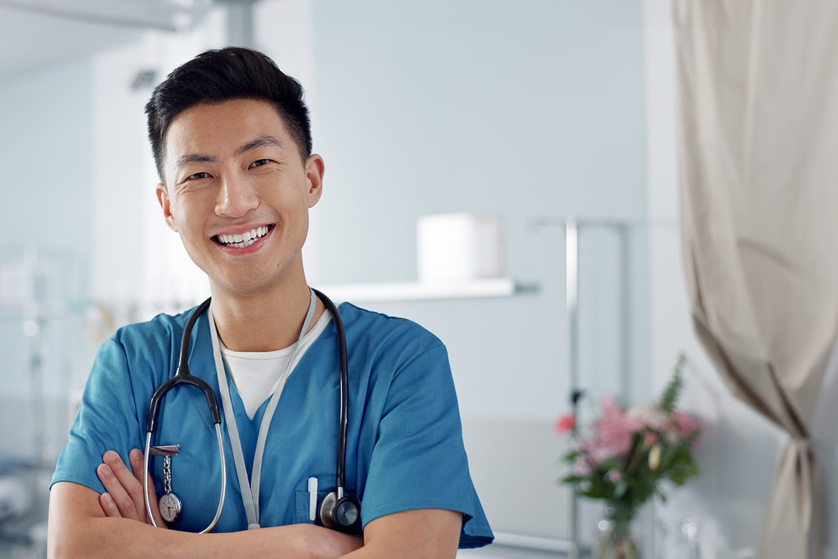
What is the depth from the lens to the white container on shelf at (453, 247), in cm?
286.3
